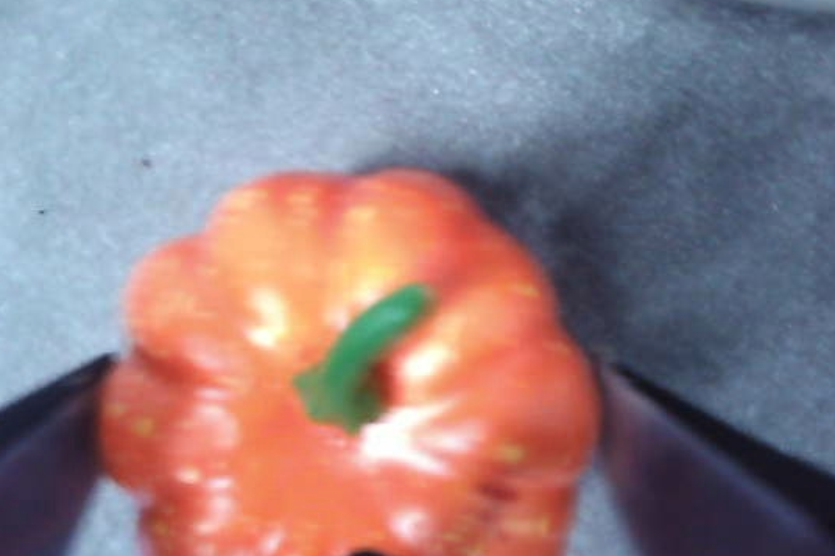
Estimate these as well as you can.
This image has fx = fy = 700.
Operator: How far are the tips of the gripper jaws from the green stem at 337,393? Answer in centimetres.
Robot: approximately 4.6 centimetres
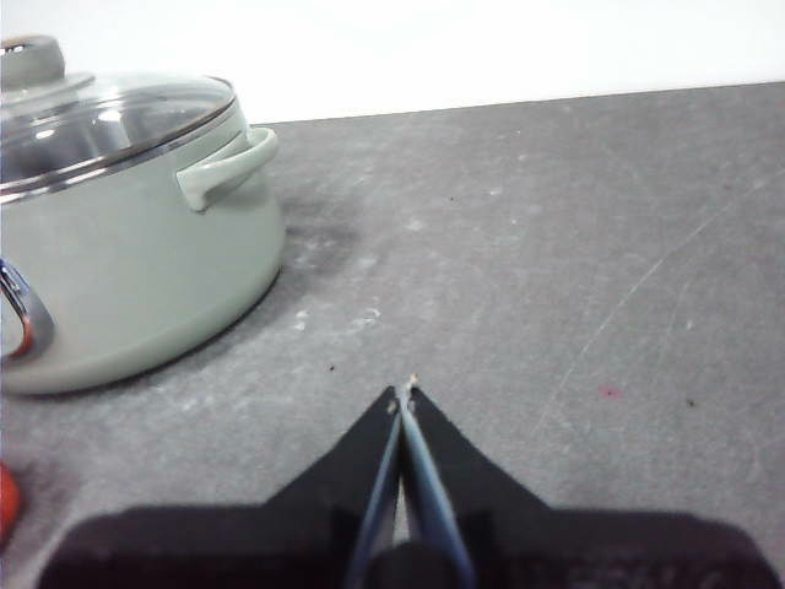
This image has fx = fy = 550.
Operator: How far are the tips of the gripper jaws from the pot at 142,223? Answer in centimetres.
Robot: approximately 23.0 centimetres
